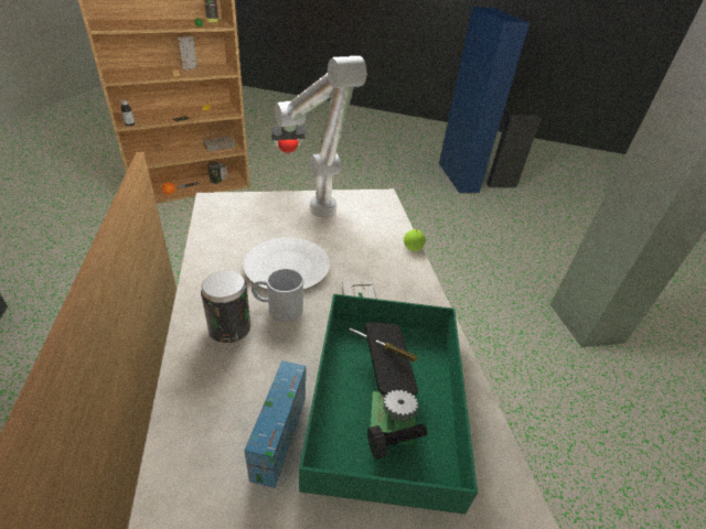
Please tell me the depth of the gear at pixel (400, 406) as seen from the camera. In centimeters, please. -> 72.5
Depth of the bolt at pixel (392, 438) from the viewer? In centimeters, please. -> 68.3
How long would a straight line from point (148, 25) to the bolt at pixel (392, 438) be? In centimeters, please. -> 234.4
